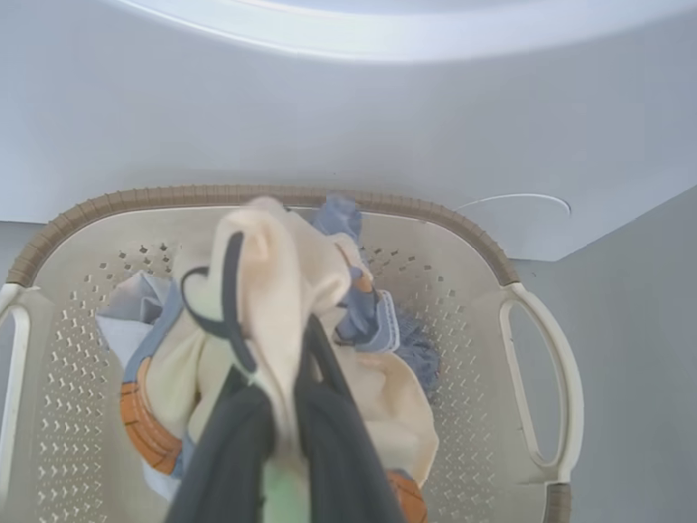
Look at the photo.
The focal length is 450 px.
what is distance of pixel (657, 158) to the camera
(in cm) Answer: 27.3 centimetres
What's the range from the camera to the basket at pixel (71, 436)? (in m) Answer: 0.240 metres
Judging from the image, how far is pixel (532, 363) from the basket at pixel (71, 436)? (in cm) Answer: 34.8 centimetres
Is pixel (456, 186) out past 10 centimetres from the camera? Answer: Yes
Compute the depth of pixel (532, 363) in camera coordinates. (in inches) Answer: 15.8 inches
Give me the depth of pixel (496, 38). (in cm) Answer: 18.6 centimetres
